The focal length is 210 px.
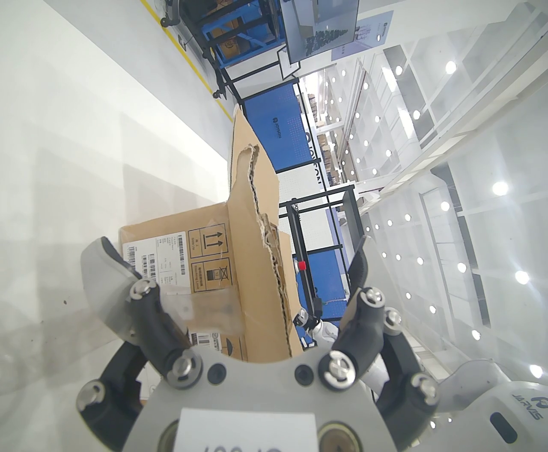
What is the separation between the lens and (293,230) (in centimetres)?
117.2

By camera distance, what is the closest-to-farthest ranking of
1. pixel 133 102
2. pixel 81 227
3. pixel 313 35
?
pixel 81 227
pixel 133 102
pixel 313 35

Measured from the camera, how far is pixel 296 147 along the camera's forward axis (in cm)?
345.4

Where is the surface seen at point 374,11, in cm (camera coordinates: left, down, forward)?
(-152.5, -295.9, 250.0)

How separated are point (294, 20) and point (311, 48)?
487 millimetres

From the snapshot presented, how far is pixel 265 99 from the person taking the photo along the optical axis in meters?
3.634

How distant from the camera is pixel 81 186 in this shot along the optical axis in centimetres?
22.6

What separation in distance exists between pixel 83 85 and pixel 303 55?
3.148 m

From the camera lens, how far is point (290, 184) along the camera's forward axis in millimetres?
3467

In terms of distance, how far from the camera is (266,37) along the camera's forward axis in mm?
2645

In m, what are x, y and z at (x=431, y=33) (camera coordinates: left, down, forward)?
(-2.684, -3.107, 2.864)

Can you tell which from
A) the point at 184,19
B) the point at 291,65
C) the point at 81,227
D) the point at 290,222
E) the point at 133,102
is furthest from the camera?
the point at 291,65

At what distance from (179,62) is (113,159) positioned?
2282 mm

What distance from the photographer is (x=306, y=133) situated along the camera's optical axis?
11.196 ft

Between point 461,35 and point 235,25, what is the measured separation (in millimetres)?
3403

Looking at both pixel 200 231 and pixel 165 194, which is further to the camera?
pixel 165 194

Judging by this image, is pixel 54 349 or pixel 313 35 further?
pixel 313 35

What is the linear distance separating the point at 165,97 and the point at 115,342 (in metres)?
1.843

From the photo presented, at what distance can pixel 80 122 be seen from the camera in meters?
0.235

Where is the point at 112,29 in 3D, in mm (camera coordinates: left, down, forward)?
(903, -1210, 1108)

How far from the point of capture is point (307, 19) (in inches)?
80.62

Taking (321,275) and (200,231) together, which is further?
(321,275)

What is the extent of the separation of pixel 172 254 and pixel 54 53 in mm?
278
